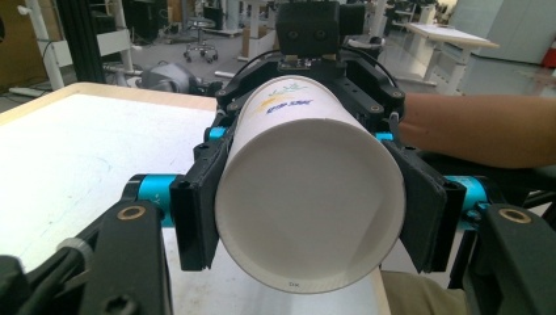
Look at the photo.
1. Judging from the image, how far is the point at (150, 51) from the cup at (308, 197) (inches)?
Approx. 145.7 inches.
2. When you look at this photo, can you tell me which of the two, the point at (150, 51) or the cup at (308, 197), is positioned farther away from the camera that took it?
The point at (150, 51).
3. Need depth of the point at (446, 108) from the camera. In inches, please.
Approx. 12.0 inches.
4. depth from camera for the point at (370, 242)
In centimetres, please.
Approx. 8.3 centimetres.
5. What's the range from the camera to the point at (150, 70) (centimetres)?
Approx. 191.4 centimetres.
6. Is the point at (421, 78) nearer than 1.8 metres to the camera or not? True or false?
False.
